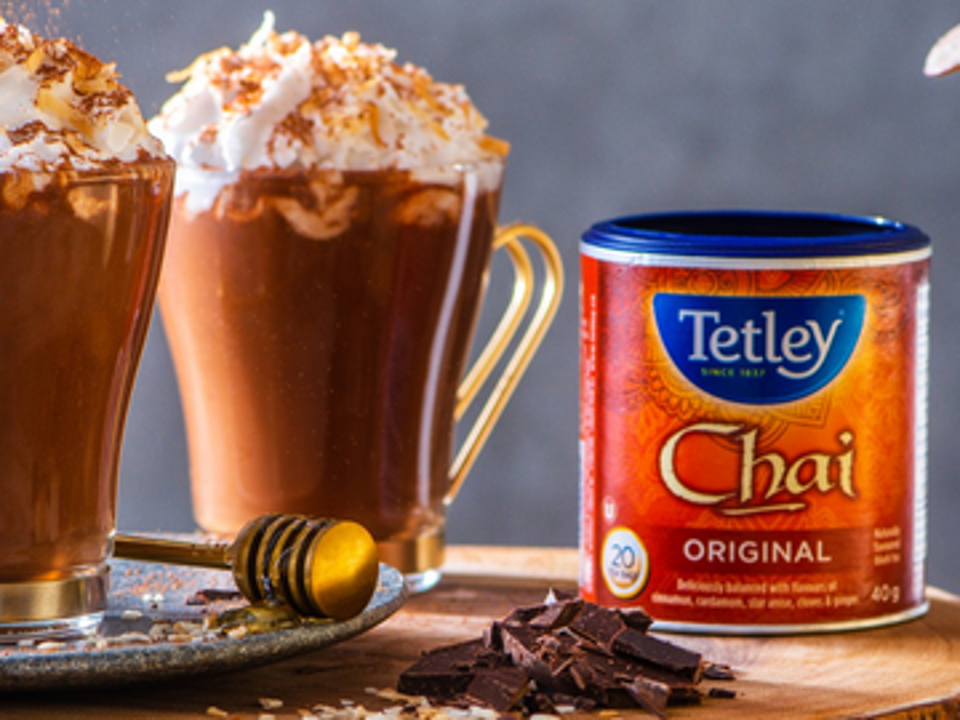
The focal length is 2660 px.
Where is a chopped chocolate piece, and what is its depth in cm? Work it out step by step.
Pixel: (660, 654)
Edges: (617, 636), (700, 668)
Apparent size = sqrt((700 - 617)^2 + (668 - 636)^2) = 89 px
Actual size: about 2.0 cm
Distance = focal length * actual size / apparent size = 2660 * 2.0 / 89 = 59.8 cm
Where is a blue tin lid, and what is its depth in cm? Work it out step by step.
Pixel: (756, 236)
Edges: (582, 236), (926, 236)
Apparent size = 926 - 582 = 344 px
Actual size: about 8.4 cm
Distance = focal length * actual size / apparent size = 2660 * 8.4 / 344 = 65.0 cm
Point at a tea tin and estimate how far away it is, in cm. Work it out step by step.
Pixel: (756, 420)
Edges: (745, 212), (766, 633)
Apparent size = sqrt((766 - 745)^2 + (633 - 212)^2) = 422 px
Actual size: about 10.1 cm
Distance = focal length * actual size / apparent size = 2660 * 10.1 / 422 = 63.7 cm
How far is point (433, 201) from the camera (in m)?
0.69
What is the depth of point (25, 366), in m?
0.60
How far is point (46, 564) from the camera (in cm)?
61.5
